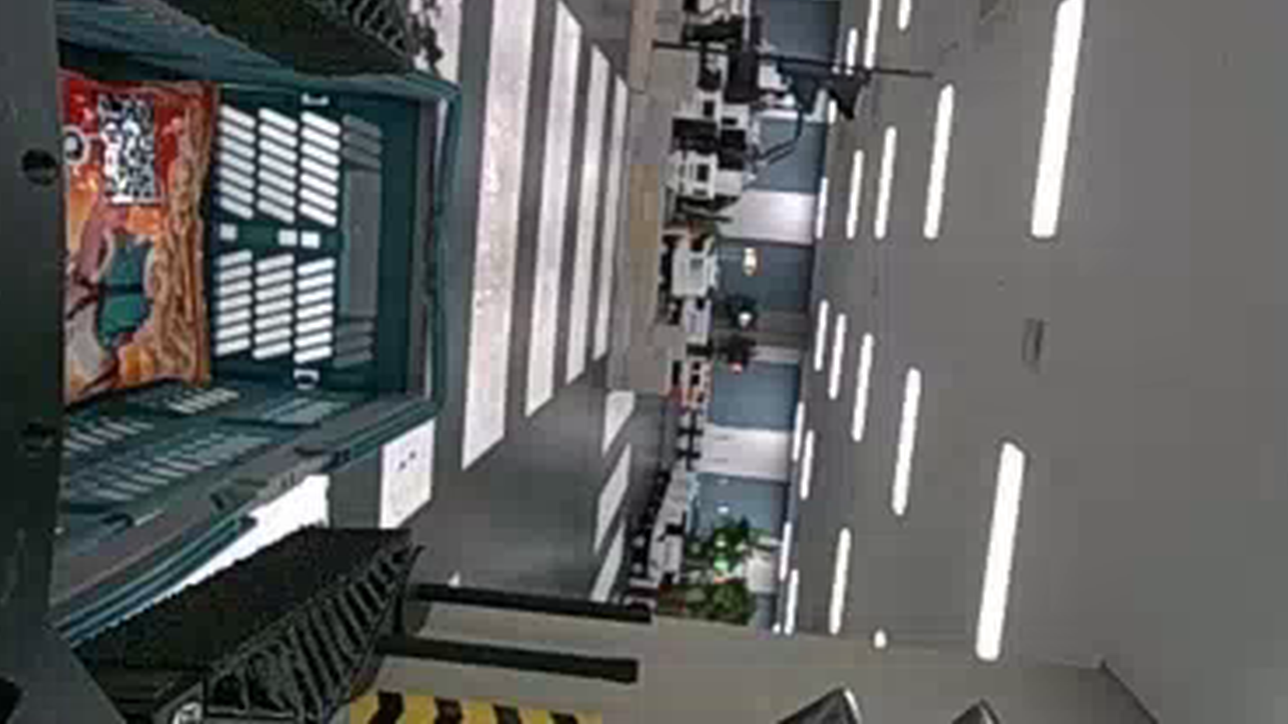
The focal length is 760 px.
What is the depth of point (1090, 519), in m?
3.251
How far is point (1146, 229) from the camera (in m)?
3.052
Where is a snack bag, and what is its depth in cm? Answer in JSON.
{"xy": [141, 124], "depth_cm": 36.4}
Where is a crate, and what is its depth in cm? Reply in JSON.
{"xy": [330, 173], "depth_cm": 45.3}
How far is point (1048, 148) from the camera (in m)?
4.080
